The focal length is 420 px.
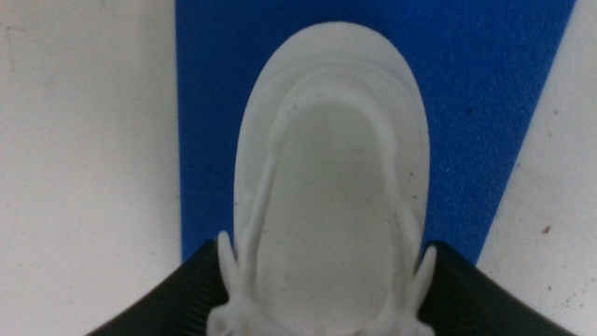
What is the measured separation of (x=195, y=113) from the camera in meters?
0.137

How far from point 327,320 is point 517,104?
0.086m

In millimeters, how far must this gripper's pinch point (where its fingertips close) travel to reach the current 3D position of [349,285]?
19

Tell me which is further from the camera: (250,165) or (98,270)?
(98,270)

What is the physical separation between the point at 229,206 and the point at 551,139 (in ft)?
0.335

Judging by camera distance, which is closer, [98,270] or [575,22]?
[575,22]

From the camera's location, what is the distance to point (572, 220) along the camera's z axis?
0.422ft

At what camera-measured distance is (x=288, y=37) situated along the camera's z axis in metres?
0.123

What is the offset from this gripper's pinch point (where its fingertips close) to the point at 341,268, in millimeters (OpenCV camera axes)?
(8, -1, 15)

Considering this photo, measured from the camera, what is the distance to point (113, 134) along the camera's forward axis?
0.479 feet

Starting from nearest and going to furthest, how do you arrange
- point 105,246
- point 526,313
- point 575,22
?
point 526,313
point 575,22
point 105,246

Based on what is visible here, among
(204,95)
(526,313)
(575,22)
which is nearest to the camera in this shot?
(526,313)

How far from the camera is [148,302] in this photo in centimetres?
8.6

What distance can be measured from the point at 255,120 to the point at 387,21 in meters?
0.047

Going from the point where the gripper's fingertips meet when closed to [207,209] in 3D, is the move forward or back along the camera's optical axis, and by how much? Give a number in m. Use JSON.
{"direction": "forward", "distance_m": 0.030}

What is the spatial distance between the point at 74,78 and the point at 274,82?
69mm

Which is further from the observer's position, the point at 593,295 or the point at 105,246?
the point at 105,246

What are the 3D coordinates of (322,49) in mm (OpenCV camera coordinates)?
(9, -36, 124)

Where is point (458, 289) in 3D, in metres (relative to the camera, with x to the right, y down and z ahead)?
(0.037, 0.026, 0.093)

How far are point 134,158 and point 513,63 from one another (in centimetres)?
12.3

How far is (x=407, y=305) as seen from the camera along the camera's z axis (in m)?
0.122

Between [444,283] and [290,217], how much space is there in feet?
0.166

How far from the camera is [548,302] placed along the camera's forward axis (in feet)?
0.456

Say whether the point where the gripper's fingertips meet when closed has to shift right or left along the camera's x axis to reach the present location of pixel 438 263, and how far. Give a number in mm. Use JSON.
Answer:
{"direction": "right", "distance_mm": 29}

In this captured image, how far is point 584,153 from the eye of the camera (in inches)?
4.77

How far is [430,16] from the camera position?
116mm

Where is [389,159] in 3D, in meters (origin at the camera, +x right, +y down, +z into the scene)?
(0.029, -0.003, 0.125)
